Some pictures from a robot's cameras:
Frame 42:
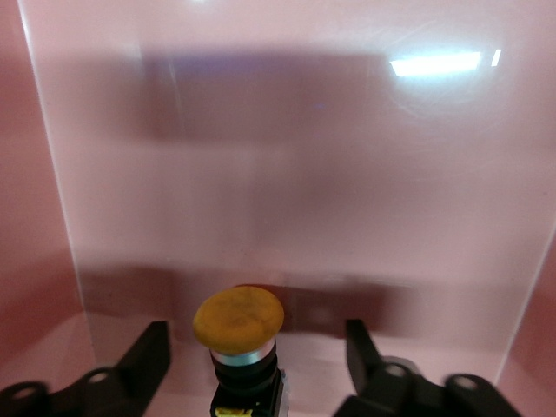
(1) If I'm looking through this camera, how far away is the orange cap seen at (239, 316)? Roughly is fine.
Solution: approximately 0.15 m
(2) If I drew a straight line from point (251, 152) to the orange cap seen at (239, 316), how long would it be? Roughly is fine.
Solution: approximately 0.07 m
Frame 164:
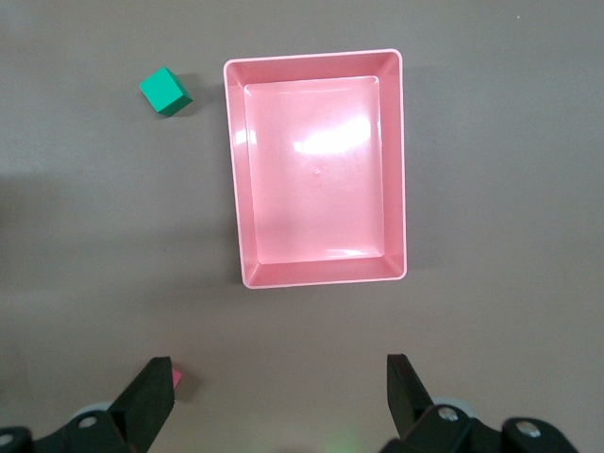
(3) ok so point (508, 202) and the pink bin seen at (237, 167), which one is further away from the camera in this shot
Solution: point (508, 202)
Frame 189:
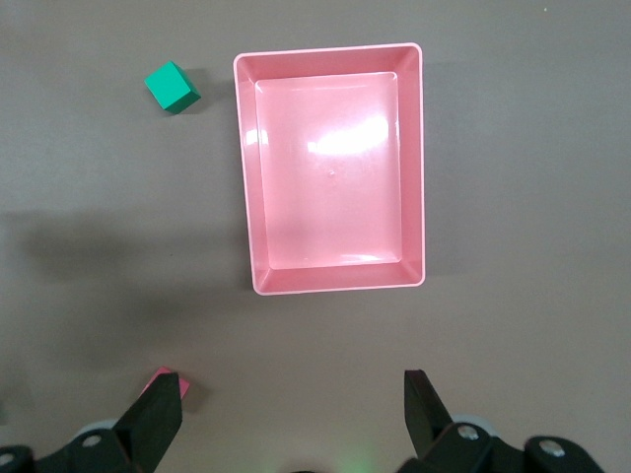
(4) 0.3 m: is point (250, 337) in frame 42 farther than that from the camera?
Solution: no
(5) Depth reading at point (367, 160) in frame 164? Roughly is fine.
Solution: approximately 0.60 m
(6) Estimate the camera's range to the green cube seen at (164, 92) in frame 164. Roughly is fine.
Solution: approximately 0.54 m
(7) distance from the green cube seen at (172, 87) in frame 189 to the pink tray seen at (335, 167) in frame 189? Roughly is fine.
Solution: approximately 0.26 m
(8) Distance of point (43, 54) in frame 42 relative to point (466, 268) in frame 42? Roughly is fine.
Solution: approximately 0.20 m
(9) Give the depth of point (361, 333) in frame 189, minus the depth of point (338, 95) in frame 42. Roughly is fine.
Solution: 0.53 m
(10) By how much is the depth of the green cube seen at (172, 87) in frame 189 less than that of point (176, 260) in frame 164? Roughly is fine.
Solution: 0.10 m
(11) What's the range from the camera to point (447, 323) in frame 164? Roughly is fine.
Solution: approximately 0.65 m
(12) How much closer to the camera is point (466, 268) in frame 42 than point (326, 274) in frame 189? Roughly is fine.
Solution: 0.46 m
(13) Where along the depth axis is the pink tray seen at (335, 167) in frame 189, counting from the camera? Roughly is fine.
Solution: approximately 0.60 m
